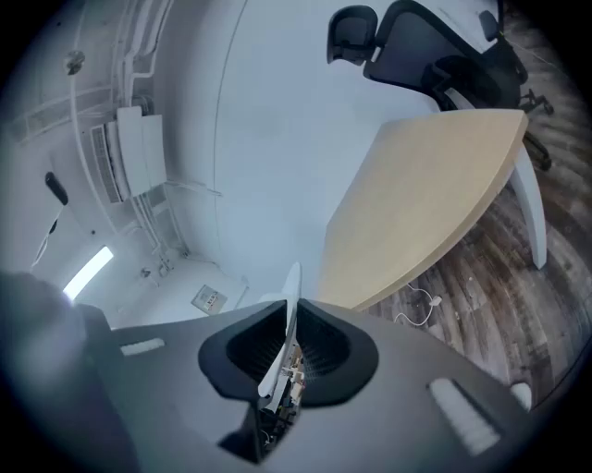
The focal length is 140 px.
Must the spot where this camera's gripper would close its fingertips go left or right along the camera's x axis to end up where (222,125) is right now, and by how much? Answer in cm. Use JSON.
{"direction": "left", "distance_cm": 65.4}

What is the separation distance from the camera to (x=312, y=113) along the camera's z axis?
0.775 meters

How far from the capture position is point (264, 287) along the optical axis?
2788 millimetres

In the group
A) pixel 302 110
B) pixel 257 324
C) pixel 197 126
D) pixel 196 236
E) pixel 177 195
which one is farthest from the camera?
pixel 196 236

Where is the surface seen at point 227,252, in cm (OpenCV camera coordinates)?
(-124.8, 33.5, 236.9)

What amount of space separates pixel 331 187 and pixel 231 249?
190.7 cm

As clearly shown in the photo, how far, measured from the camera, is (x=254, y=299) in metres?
2.994

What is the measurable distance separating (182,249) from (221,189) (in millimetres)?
2401

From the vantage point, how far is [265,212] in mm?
1497

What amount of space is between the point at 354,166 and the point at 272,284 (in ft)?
7.702

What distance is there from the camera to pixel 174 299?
7.500 ft

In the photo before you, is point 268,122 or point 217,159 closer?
point 268,122

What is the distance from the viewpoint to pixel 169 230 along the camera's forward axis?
2.169 meters

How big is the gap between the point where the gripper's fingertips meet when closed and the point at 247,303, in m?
3.354

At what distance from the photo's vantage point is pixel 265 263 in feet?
7.101

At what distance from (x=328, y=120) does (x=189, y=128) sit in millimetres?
1463

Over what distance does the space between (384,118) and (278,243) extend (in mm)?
1608

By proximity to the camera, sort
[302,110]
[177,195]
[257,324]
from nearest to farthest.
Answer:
1. [257,324]
2. [302,110]
3. [177,195]

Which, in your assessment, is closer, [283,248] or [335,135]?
[335,135]

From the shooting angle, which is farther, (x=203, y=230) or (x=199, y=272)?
(x=199, y=272)

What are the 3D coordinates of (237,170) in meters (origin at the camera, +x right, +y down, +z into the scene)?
(-0.582, -0.633, 1.256)

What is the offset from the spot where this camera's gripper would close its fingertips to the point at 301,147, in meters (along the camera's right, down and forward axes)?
(0.045, -0.711, 0.851)

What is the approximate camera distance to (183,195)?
5.830 ft

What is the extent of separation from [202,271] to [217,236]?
4.719ft

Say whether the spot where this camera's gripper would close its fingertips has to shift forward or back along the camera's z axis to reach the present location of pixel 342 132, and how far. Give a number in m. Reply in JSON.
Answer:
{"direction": "forward", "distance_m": 0.700}

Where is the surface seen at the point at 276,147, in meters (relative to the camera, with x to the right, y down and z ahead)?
(-0.160, -0.696, 1.008)

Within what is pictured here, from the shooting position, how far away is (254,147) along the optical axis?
3.457 ft
